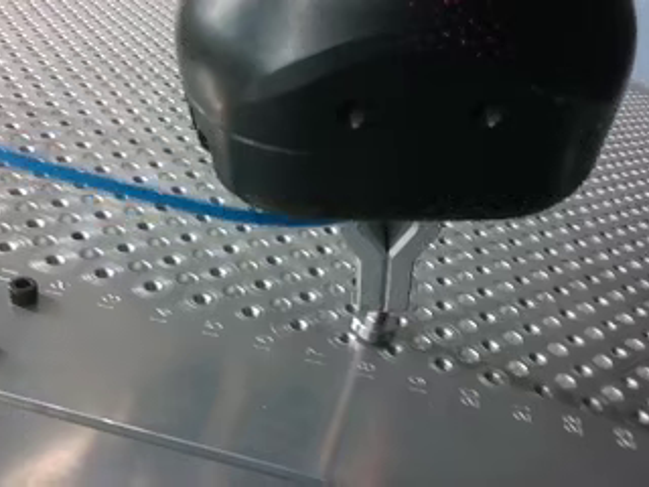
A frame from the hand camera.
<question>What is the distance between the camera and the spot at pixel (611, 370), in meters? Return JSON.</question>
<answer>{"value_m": 0.265}</answer>
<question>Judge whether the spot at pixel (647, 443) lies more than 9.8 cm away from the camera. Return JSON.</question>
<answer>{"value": true}</answer>
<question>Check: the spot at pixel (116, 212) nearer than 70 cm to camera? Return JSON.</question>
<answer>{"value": true}</answer>
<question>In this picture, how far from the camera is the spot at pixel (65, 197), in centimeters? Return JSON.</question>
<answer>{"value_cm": 29.0}</answer>
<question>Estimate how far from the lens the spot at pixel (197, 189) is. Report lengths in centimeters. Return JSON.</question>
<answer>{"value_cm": 32.1}</answer>
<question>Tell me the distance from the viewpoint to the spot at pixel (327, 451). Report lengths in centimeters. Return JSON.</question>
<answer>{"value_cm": 19.9}</answer>
